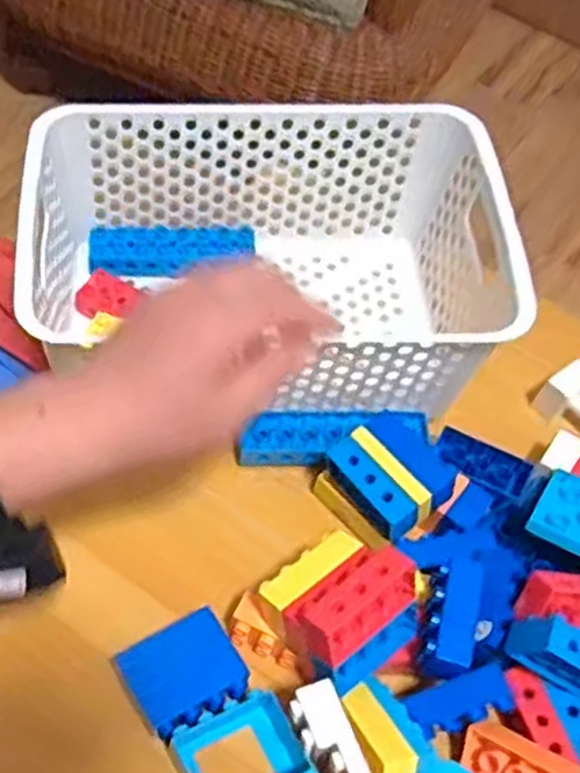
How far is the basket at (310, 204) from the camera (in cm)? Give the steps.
Edges: (14, 262), (528, 262)
Actual size ≈ 36.0 cm
Size in pixels = 528 - 14 = 514 px
Focal length ≈ 830 px
Distance = focal length * actual size / size in pixels = 830 * 36.0 / 514 = 58.1 cm
